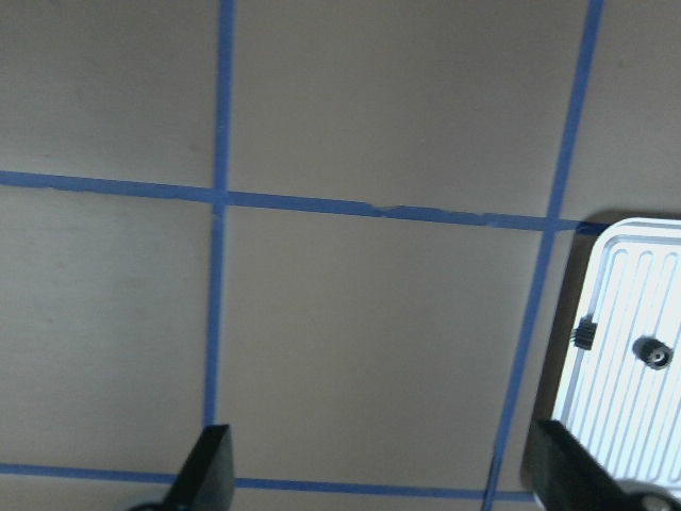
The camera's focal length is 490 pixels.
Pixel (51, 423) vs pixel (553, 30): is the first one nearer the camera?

no

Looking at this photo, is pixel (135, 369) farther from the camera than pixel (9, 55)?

yes

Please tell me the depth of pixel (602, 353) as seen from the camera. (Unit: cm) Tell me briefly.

Depth: 38.9 cm.

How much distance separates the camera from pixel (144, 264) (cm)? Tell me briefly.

About 36.3 cm.

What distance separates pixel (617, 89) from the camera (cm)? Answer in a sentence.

Its depth is about 33.8 cm.

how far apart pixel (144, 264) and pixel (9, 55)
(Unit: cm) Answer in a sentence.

I'd say 16.2 cm.

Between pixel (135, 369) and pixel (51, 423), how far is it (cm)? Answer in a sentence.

The distance is about 8.7 cm.

